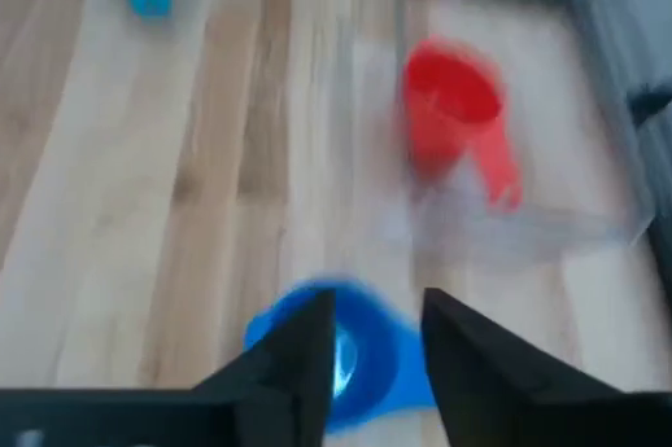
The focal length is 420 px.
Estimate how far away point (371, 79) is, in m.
0.388
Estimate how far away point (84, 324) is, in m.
0.249
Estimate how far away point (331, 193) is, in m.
0.325
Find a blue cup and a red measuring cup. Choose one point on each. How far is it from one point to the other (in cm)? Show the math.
Blue cup: at (380, 377), depth ≈ 24.0 cm
Red measuring cup: at (453, 90), depth ≈ 36.1 cm
Offset across the image ≈ 21.8 cm
Depth offset = 36.1 - 24.0 = 12.1 cm
Straight-line distance = √(offset across the image² + depth offset²) = √(21.8² + 12.1²) = 24.9 cm
